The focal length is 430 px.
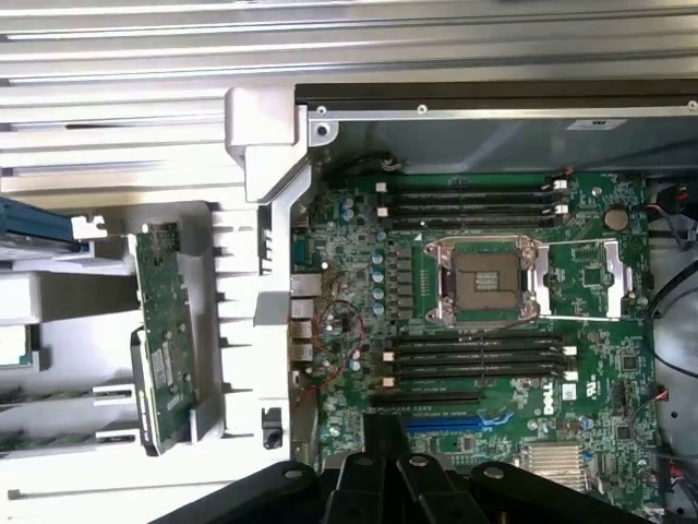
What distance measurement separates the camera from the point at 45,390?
0.36 meters

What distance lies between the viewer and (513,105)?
213mm

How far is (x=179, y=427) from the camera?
322 millimetres

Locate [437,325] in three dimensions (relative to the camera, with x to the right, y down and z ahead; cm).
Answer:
(7.5, 4.9, 35.9)

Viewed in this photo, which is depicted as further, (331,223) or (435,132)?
(331,223)

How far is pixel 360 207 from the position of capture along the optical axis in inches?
14.24

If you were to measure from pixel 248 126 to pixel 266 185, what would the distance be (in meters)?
0.03

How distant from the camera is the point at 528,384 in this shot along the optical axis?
358 mm

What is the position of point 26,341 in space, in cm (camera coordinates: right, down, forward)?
(-26.6, 6.1, 35.1)

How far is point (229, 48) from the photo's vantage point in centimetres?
38.5

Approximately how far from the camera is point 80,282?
0.27 metres

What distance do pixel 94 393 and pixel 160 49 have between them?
0.31 meters

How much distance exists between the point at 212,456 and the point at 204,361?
0.08 meters

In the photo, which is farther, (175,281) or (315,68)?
(315,68)

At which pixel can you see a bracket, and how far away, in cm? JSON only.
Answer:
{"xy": [141, 382], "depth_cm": 29.1}

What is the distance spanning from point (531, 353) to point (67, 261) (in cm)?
40.2

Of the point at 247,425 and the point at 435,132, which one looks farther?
the point at 247,425

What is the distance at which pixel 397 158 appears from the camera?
33.1cm
